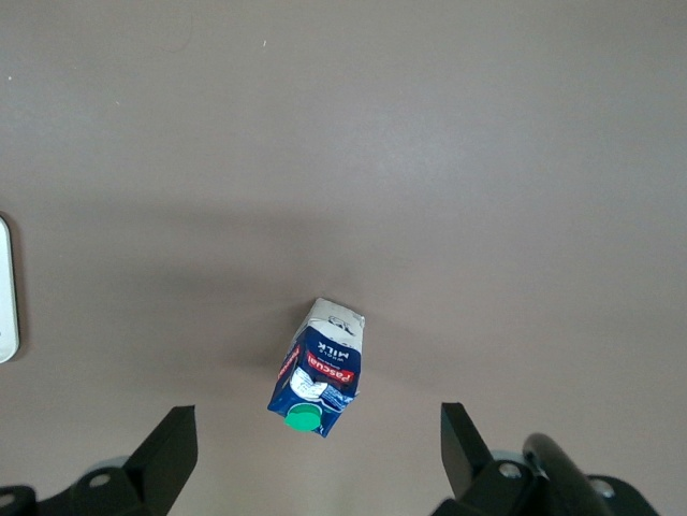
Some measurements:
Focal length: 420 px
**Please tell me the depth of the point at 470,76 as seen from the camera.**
around 53.0 centimetres

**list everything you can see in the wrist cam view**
A small carton, part of a white object at the left edge, and two black gripper fingers over a plain grey surface.

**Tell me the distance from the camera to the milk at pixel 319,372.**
around 41.8 centimetres

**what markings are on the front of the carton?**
It has a dark blue and white print with white lettering and a red band with white text.

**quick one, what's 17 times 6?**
102

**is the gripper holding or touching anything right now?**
No, the gripper is open and isn't holding or touching anything.

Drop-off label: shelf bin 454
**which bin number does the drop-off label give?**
Bin 454

